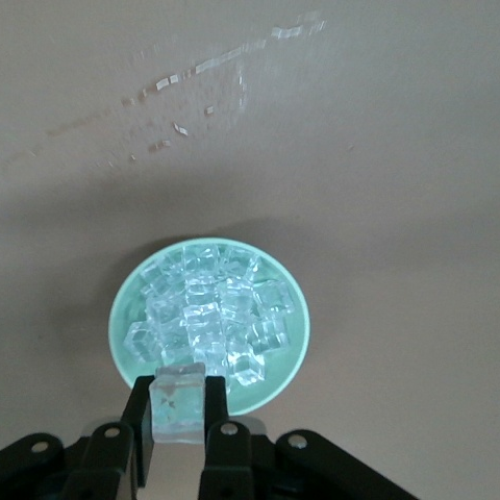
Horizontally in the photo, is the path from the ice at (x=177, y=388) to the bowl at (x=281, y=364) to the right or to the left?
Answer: Right.
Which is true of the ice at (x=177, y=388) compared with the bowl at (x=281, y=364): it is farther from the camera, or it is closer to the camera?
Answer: Closer.
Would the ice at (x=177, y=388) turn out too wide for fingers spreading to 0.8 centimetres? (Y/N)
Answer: Y.
